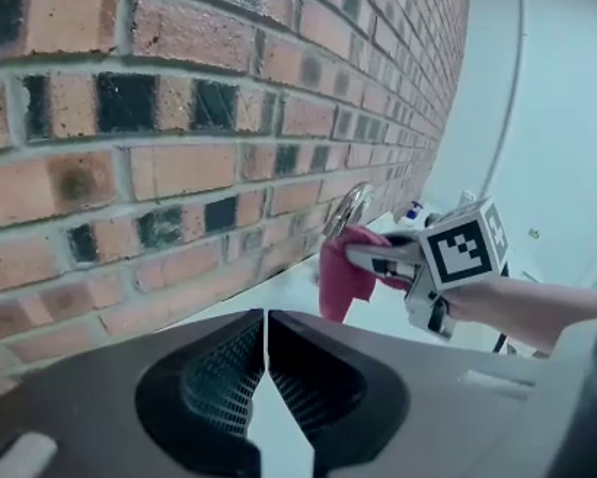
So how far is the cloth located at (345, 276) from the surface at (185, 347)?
about 0.274 m

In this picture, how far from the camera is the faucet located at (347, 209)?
about 0.292 m

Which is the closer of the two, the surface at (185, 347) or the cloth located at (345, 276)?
the surface at (185, 347)

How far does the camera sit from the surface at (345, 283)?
about 0.324 m

